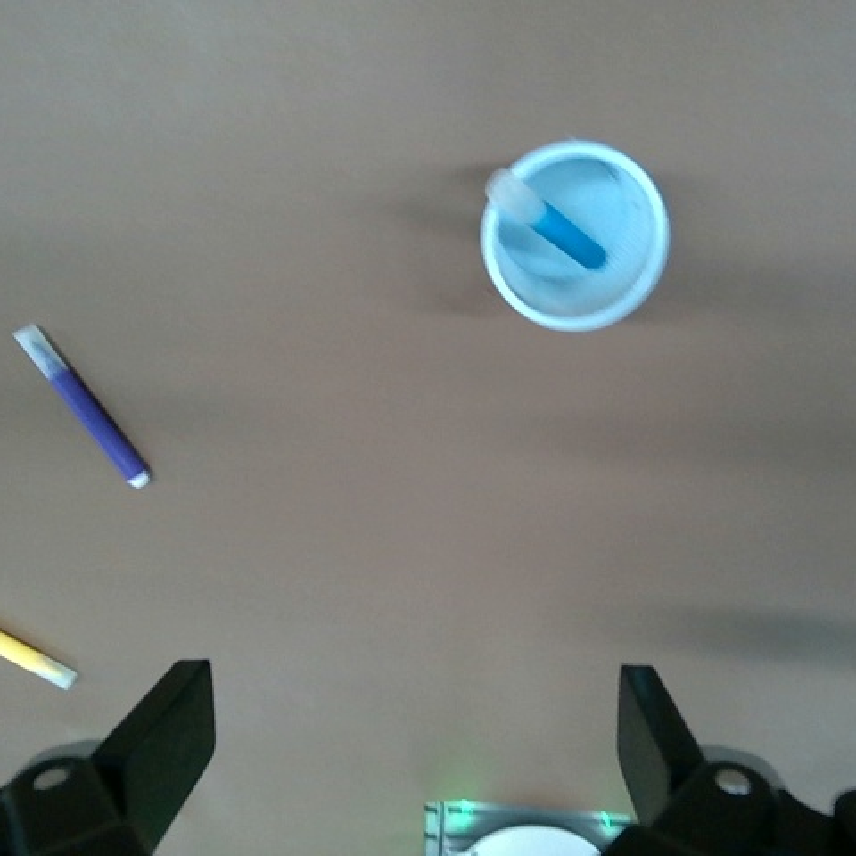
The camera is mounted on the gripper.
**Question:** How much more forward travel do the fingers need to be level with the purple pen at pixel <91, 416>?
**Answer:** About 13.1 inches.

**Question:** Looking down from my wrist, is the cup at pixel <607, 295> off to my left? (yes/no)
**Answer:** No.

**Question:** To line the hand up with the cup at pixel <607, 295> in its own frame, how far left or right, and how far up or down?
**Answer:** 3.6 inches to the right; 4.3 inches up.

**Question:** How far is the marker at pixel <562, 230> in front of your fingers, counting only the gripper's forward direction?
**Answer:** About 8.6 inches.

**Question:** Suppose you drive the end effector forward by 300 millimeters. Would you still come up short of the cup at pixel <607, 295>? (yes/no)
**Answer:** No.

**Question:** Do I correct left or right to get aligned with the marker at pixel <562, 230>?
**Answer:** Right.

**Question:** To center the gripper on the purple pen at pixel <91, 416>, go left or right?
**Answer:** Left.

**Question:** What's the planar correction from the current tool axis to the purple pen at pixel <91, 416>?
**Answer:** 10.0 inches to the left; 1.3 inches up.

